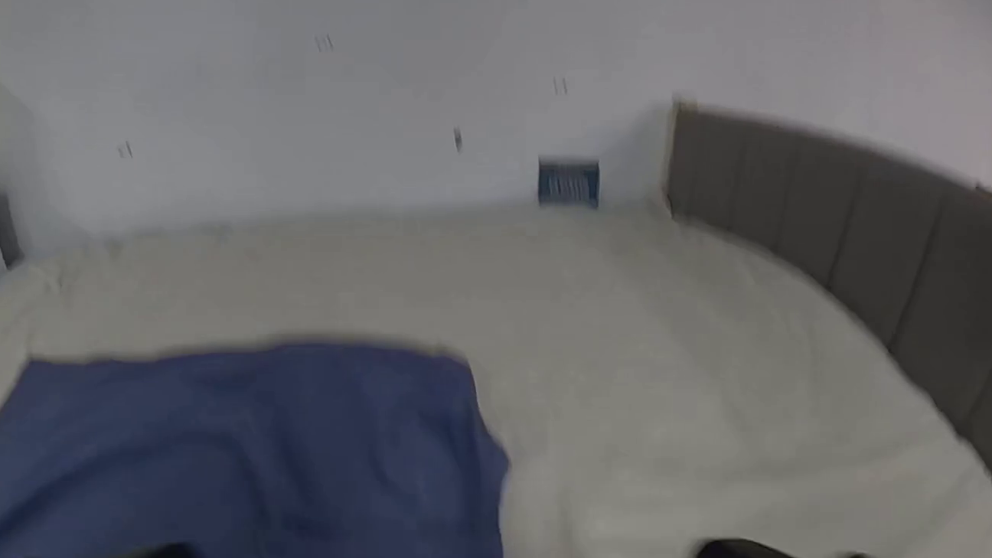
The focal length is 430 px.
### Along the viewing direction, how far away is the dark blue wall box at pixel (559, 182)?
115.1 centimetres, roughly.

